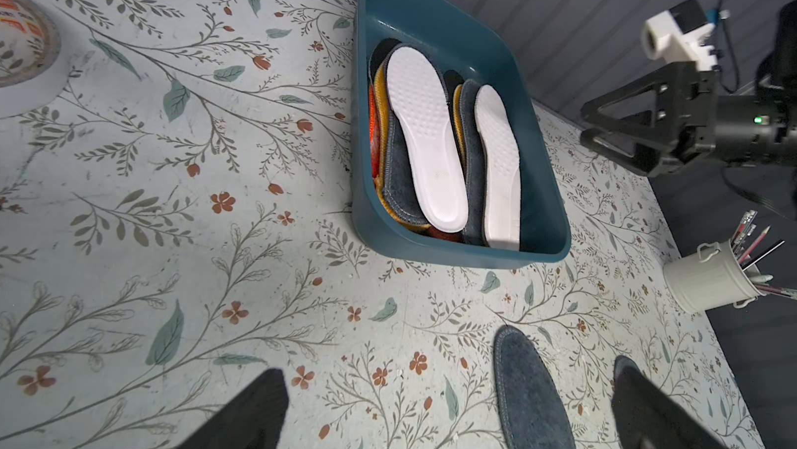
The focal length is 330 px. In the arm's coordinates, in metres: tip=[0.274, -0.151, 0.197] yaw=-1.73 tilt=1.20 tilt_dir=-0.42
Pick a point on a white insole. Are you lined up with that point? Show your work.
White insole: at (414, 85)
Where the gripper would land, going straight down: (295, 430)
Offset right in the picture ≈ 0.034 m
Offset up in the picture ≈ 0.293 m
Picture right, in the arm's axes = (cos(yaw), sin(yaw)) = (cos(-1.73), sin(-1.73)) = (-0.159, -0.987)
Picture up, in the arm's axes = (-sin(yaw), cos(yaw)) = (0.987, -0.159)
Move = offset right × picture right + offset up × picture up = 0.034 × (-0.159, -0.987) + 0.293 × (0.987, -0.159) = (0.284, -0.080) m
Goal = tip + move = (0.274, -0.151) + (0.284, -0.080) = (0.558, -0.231) m
Length of the move = √(0.284² + (-0.080)²) = 0.295 m
Lined up (within 0.02 m)? 0.295 ≥ 0.02, so no
